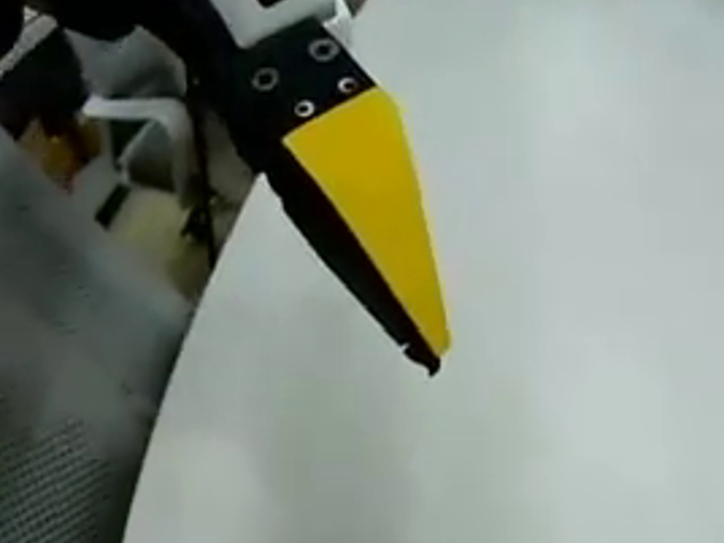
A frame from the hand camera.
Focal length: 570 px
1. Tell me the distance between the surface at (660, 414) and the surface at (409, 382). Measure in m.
0.092 m.
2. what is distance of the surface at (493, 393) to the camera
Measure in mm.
196 mm.
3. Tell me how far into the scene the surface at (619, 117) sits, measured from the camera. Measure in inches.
12.2 in.
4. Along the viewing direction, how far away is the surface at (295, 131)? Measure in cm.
9.7 cm.
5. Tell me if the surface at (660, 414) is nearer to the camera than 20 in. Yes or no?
Yes.
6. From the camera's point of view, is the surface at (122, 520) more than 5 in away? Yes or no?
Yes.
